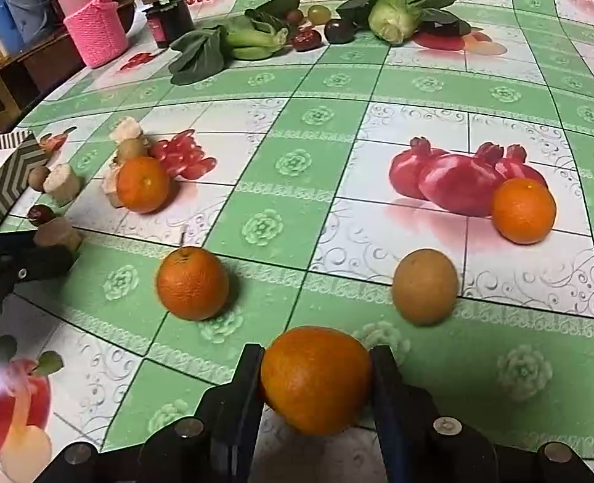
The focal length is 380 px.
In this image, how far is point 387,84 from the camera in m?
0.26

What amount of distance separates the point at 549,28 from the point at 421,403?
0.44 metres

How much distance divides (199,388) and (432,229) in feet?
0.41

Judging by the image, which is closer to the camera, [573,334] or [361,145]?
[573,334]

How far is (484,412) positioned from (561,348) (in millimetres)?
43

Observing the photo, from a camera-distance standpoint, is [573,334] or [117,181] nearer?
[573,334]

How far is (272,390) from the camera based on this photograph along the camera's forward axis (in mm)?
98

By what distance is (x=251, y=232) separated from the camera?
189mm

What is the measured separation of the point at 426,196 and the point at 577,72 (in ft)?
0.76

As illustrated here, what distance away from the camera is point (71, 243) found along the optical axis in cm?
20.5

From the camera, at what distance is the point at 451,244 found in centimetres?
16.1

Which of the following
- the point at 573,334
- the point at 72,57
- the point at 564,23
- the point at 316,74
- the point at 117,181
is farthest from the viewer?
the point at 72,57

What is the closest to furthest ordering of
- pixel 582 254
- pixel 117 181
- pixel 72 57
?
pixel 582 254 → pixel 117 181 → pixel 72 57

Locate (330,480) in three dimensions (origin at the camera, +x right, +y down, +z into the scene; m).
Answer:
(0.010, 0.079, 0.108)

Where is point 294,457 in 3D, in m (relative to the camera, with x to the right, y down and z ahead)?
(-0.002, 0.074, 0.116)

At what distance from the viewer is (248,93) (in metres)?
0.28

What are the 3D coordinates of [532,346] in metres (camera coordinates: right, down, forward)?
(0.091, 0.040, 0.122)

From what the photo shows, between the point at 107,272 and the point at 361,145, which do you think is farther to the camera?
the point at 361,145

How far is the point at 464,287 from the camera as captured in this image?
14.6cm

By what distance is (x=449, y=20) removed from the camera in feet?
0.94

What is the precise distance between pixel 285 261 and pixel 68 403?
0.13 metres

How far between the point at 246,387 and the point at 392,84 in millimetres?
238

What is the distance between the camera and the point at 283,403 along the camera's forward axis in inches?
3.79
